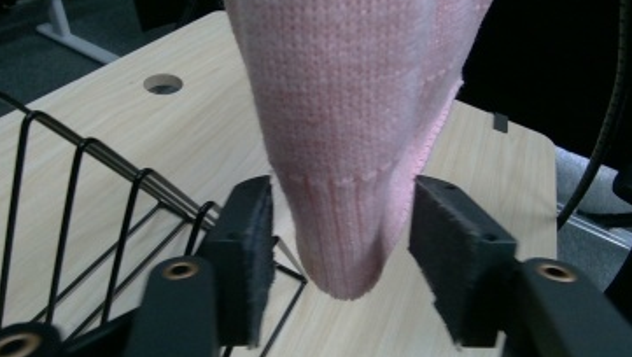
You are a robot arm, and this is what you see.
<question>What's the distance from my viewpoint to the spot at (328,186) (centimetres)? Answer in JSON.</question>
<answer>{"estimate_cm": 10.0}</answer>
<question>Less than 100 cm from the camera: is that where the spot at (541,188) is? Answer in JSON.</question>
<answer>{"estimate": true}</answer>
<question>Give me the depth of the spot at (351,112). Use centimetres. Answer in JSON.</question>
<answer>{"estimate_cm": 8.7}</answer>
<question>Identify the one closer to the camera: the spot at (372,123) or the spot at (46,102). Answer in JSON.</question>
<answer>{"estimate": "spot at (372,123)"}</answer>
<question>Quick sanity check: the spot at (519,342) more than 4 cm out from the camera? Answer in JSON.</question>
<answer>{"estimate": true}</answer>
<question>Measure how far the spot at (541,188) and the spot at (84,98) are from each other. Use centimetres. Answer in JSON.</question>
<answer>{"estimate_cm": 58.2}</answer>
<question>Length of the straight line joining the spot at (46,102) and the spot at (519,342) (centimetres)? Answer in JSON.</question>
<answer>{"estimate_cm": 51.8}</answer>
<question>Say the depth of the spot at (84,98). Use centimetres. Answer in JSON.</question>
<answer>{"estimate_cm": 45.1}</answer>
